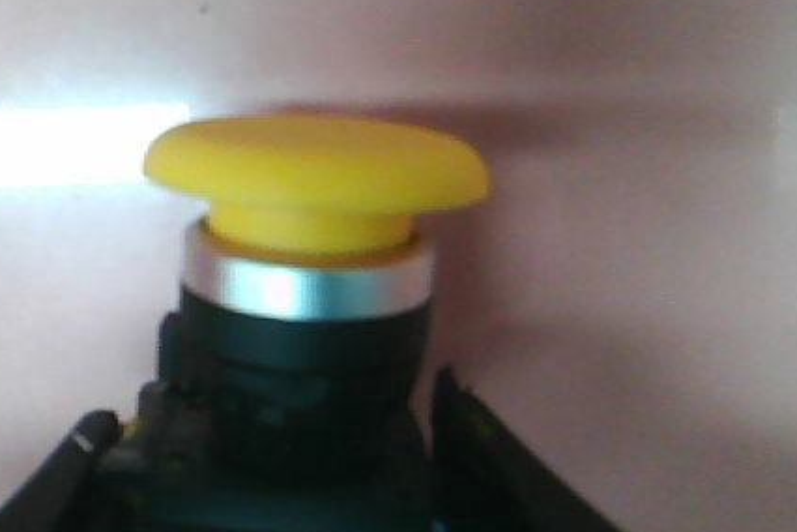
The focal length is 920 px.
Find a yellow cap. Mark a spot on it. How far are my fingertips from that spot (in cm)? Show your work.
Where the fingertips would meet: at (289, 476), depth ≈ 11.7 cm
Yellow cap: at (298, 184), depth ≈ 9.5 cm
Forward = object depth - fingertip depth = 9.5 - 11.7 = -2.2 cm
Right of the fingertips ≈ 0.0 cm
Down from the fingertips ≈ -3.6 cm
Straight-line distance = sqrt(forward^2 + right^2 + down^2) = sqrt((-2.2)^2 + 0.0^2 + (-3.6)^2) = 4.2 cm
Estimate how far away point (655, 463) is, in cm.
14.2
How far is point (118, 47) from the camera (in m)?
0.139
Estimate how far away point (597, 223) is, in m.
0.137
